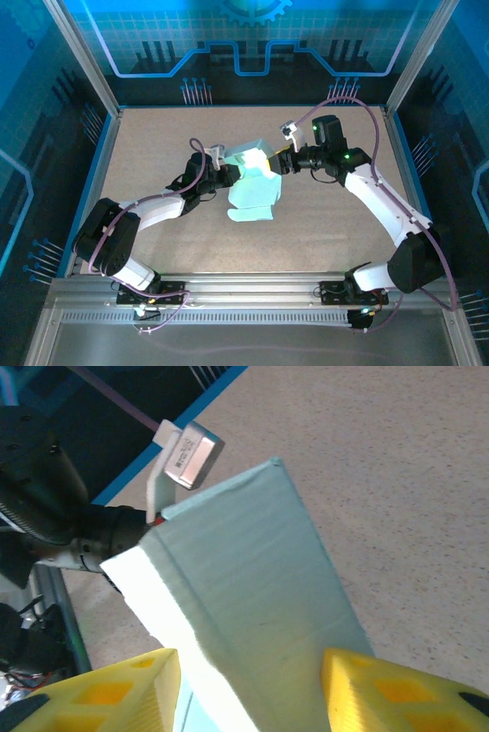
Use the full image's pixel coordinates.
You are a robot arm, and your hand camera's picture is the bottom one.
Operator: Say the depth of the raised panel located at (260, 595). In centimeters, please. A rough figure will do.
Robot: 9 centimetres
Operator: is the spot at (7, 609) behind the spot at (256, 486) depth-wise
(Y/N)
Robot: Y
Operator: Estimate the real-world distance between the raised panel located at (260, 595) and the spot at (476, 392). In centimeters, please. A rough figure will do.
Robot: 47 centimetres
